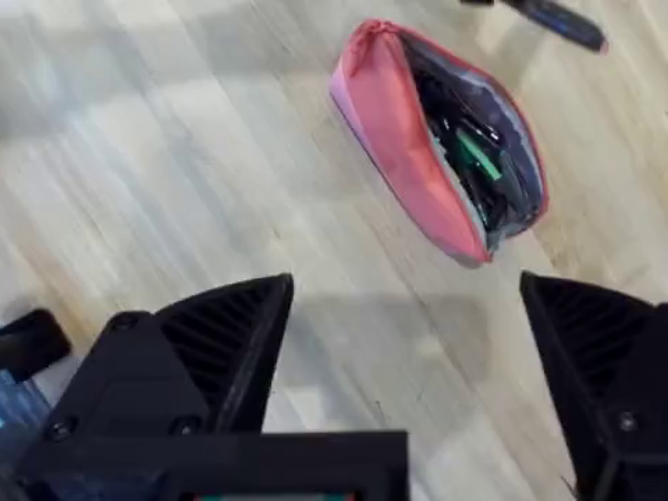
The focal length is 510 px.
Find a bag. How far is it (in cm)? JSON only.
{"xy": [439, 174], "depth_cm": 41.1}
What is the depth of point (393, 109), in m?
0.412
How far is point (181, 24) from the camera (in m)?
0.461
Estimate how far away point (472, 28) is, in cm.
50.2
